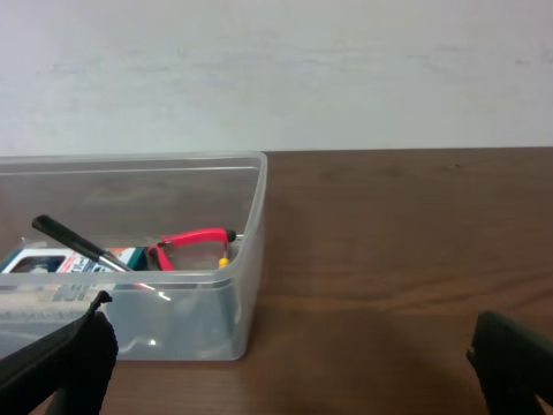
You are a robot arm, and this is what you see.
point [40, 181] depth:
40.5 cm.
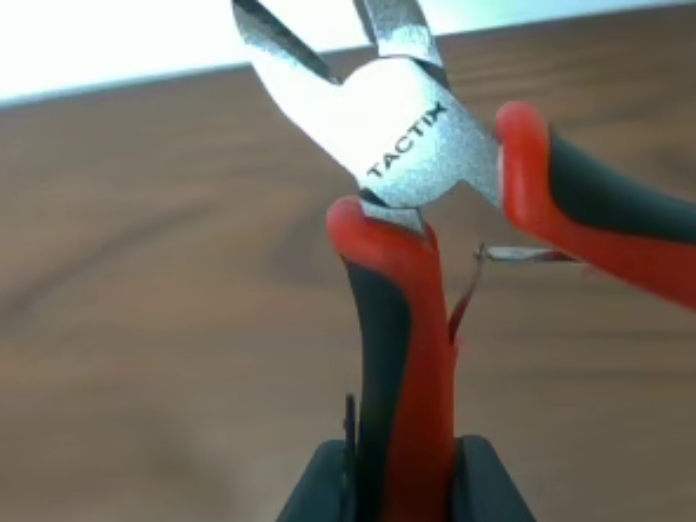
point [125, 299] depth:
34.8 cm.
